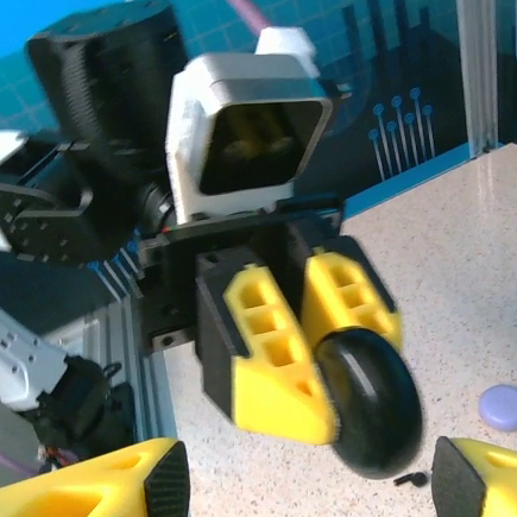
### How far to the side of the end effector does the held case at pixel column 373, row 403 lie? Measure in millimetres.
Right by 19 millimetres

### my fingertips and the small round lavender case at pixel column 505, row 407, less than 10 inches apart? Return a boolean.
False

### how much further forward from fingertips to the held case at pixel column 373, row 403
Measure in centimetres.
3.7 centimetres

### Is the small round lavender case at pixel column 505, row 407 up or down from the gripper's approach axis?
Down

